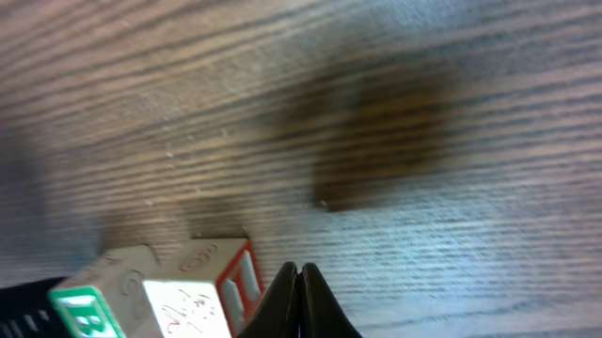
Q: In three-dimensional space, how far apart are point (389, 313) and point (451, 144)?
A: 0.072 meters
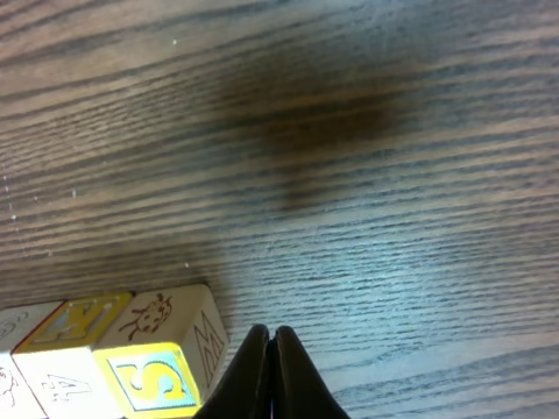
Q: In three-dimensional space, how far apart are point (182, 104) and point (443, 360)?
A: 0.124 meters
